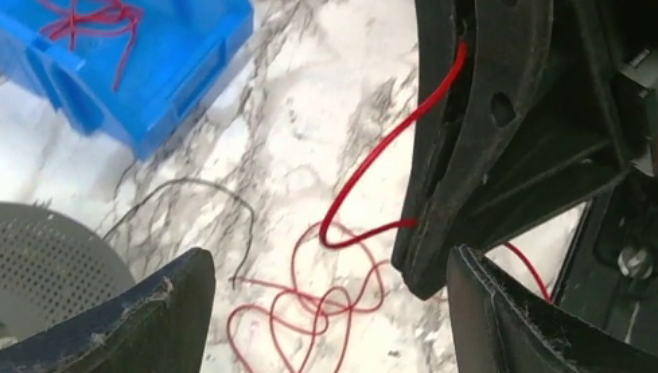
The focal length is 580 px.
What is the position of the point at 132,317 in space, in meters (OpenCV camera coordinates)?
(-0.032, 0.022, 0.098)

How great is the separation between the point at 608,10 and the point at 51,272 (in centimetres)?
34.7

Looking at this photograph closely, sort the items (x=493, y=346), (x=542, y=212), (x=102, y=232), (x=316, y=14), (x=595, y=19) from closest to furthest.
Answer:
(x=493, y=346)
(x=595, y=19)
(x=542, y=212)
(x=102, y=232)
(x=316, y=14)

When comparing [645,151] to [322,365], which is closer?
[645,151]

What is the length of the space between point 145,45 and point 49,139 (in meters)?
0.115

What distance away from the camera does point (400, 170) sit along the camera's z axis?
502 mm

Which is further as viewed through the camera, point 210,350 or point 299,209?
point 299,209

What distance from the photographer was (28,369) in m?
0.075

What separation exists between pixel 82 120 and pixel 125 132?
56 mm

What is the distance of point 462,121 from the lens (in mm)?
168

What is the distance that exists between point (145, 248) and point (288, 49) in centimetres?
22.1

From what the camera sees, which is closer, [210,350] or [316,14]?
[210,350]

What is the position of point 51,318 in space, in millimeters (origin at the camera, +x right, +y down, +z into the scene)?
(-164, 78, 354)

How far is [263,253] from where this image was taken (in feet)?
1.496

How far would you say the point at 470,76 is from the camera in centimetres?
15.8

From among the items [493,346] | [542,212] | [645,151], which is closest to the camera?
[493,346]

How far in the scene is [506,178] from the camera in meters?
0.174

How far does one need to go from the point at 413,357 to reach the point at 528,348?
37.2cm

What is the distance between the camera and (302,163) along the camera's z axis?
49.3 cm

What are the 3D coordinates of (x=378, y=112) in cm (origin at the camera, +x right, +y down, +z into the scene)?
(4.5, -6.7, 52.4)

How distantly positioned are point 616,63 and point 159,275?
0.389 feet

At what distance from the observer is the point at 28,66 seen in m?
0.423

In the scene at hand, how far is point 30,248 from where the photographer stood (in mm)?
370
